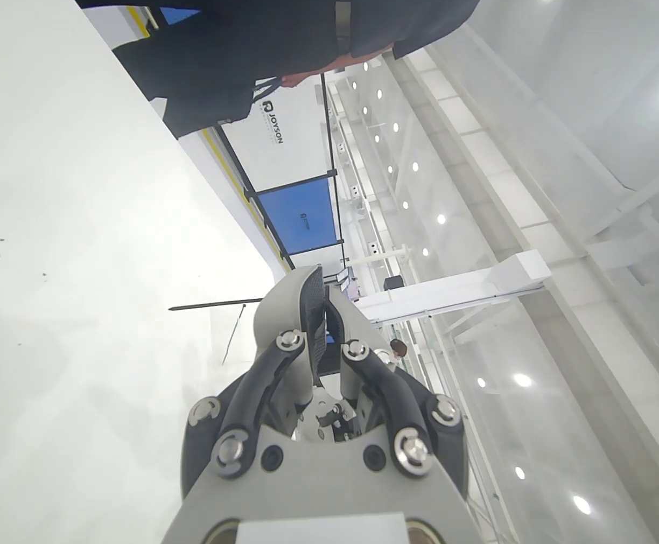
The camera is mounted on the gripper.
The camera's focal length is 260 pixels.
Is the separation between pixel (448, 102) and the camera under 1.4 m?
No
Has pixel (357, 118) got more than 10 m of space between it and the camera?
No
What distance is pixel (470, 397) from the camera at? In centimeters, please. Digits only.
371.5
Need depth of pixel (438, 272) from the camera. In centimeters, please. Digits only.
386.5
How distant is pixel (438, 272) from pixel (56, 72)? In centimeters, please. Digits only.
413.7
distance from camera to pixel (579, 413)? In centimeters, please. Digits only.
214.7
